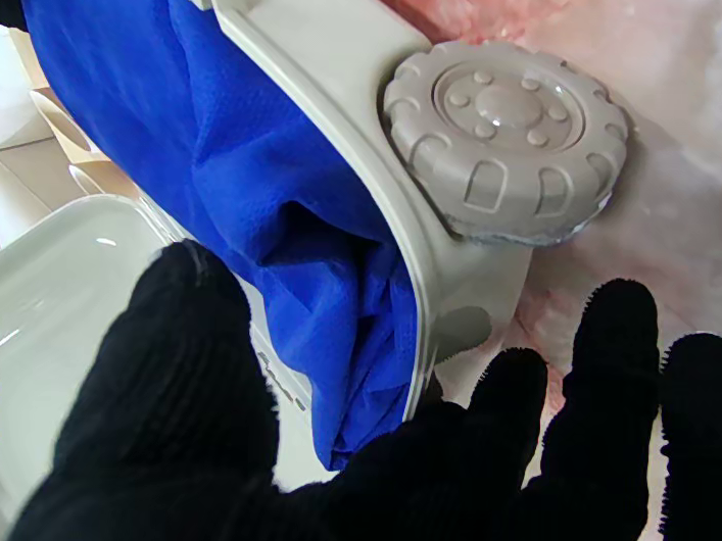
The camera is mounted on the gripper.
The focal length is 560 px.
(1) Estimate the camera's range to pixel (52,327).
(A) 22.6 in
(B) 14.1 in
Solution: B
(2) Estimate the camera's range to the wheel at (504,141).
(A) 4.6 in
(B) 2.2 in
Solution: A
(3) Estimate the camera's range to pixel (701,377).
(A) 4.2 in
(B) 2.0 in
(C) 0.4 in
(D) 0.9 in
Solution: A
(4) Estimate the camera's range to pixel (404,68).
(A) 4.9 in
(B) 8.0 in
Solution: A
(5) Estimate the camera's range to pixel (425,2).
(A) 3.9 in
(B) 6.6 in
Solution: B
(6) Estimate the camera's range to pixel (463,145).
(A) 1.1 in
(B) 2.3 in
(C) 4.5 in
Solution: C
